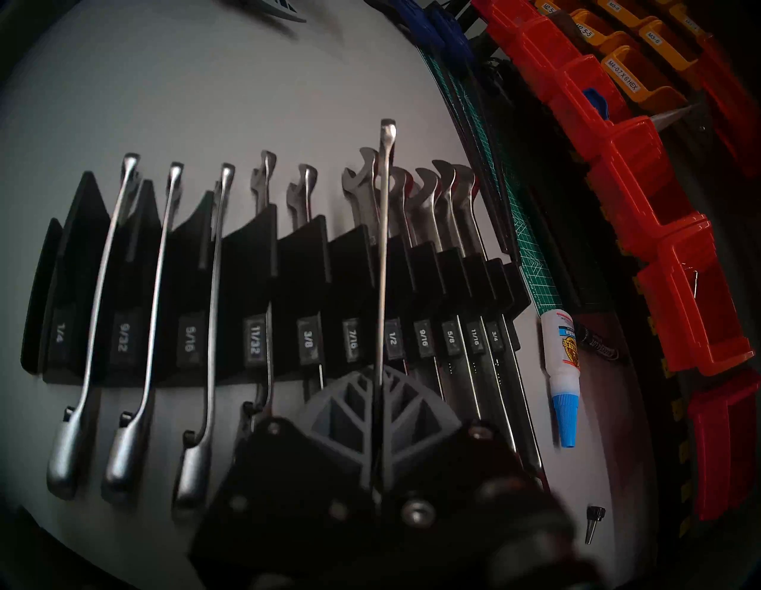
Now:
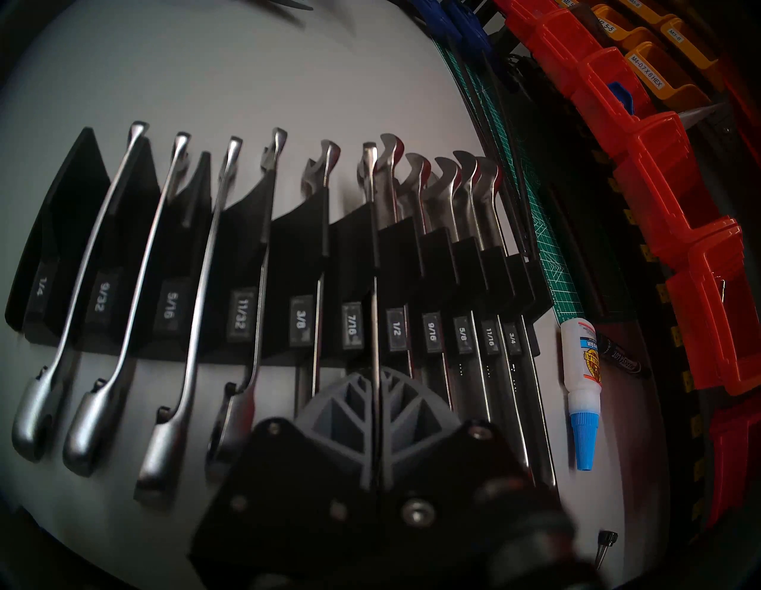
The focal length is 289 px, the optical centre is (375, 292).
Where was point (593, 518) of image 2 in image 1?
[580, 494]
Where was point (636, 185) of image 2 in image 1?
[608, 186]
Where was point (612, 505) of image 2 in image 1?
[598, 481]
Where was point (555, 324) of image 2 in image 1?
[536, 315]
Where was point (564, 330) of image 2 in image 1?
[544, 320]
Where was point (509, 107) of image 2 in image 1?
[489, 111]
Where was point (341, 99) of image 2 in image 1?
[335, 111]
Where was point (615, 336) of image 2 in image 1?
[592, 325]
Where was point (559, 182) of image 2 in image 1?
[538, 183]
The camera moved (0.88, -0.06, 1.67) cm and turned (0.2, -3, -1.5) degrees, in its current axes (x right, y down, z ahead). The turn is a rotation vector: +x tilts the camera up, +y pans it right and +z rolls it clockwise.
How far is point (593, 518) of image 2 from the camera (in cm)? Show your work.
In image 1: (580, 494)
Lens distortion: too large to triangulate
Depth: about 16.5 cm
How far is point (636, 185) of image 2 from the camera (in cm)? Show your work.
In image 1: (608, 186)
Lens distortion: too large to triangulate
Depth: about 19.5 cm
